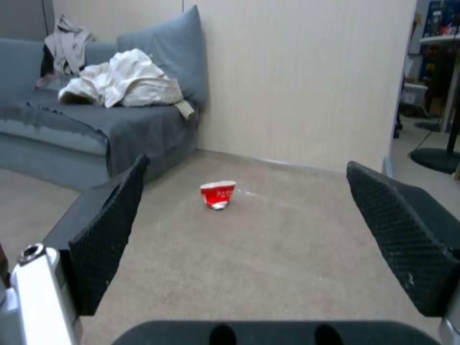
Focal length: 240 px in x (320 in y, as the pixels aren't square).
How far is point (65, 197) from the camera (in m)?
1.113
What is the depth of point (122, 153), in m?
1.007
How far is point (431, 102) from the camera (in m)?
2.890
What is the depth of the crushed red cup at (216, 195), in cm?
110.1
